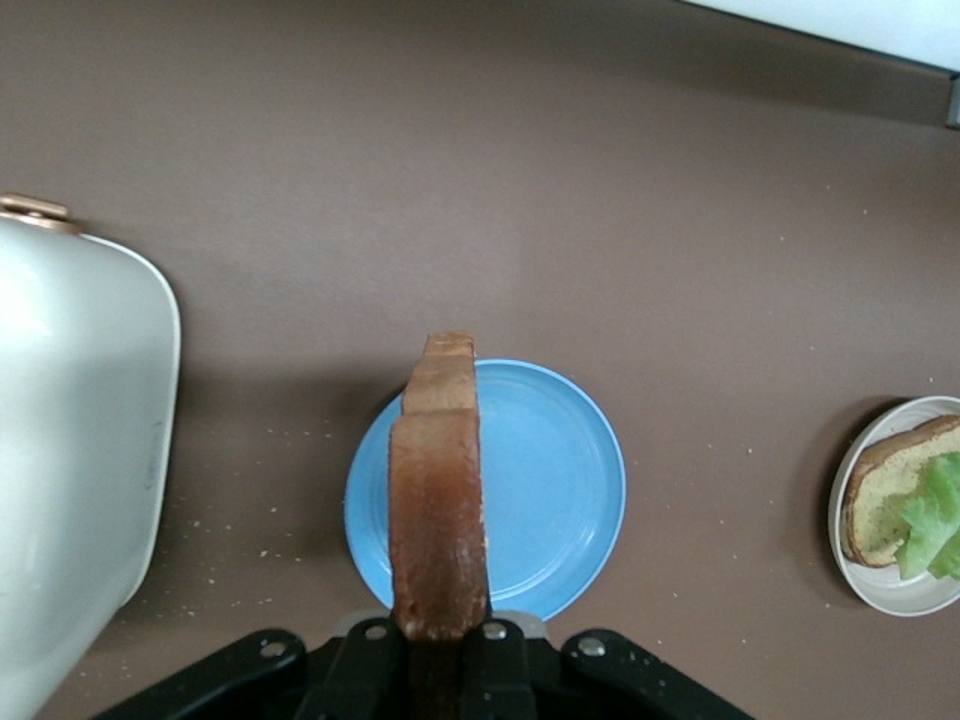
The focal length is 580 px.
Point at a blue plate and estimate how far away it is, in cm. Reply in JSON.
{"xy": [551, 461], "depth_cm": 42.5}
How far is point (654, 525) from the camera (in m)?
0.463
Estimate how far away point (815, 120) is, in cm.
46.1
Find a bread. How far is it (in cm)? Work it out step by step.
Position in the image: (885, 476)
Endpoints: (849, 558), (927, 421)
Size in the image = sqrt((927 - 849)^2 + (558 - 421)^2) = 158 px
Physical size ≈ 14.1 cm
Distance = focal length * physical size / size in the image = 580 * 14.1 / 158 = 51.8 cm
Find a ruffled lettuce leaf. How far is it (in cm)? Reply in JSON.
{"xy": [932, 513], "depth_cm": 47.2}
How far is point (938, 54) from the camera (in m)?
0.477
